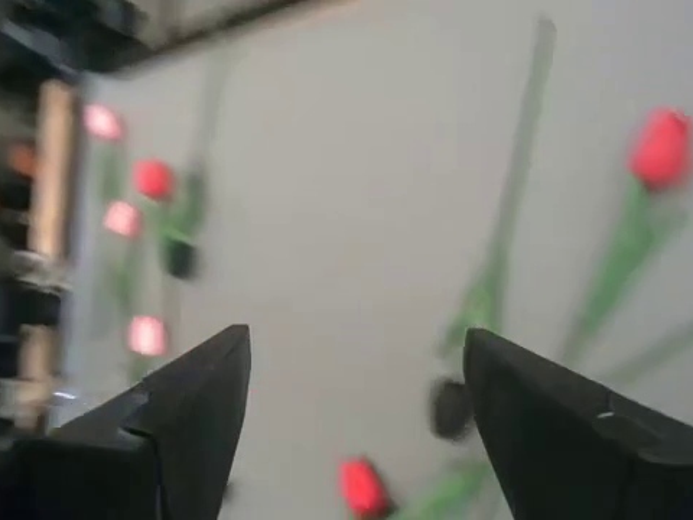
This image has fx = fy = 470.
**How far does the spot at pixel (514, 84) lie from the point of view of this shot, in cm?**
Estimated at 37.1 cm.

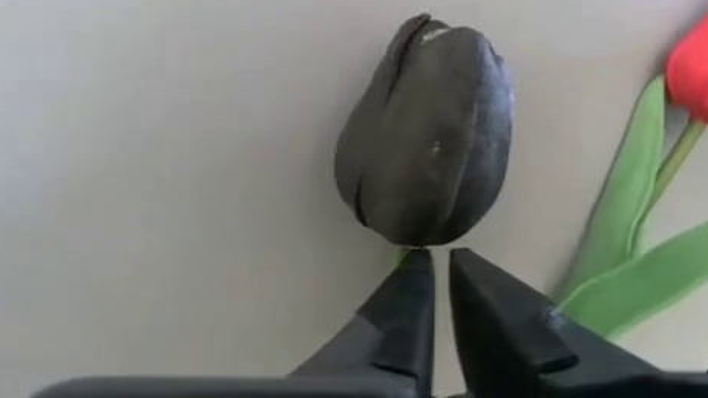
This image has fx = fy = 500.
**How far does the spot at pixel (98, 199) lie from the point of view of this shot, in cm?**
Estimated at 9.8 cm.

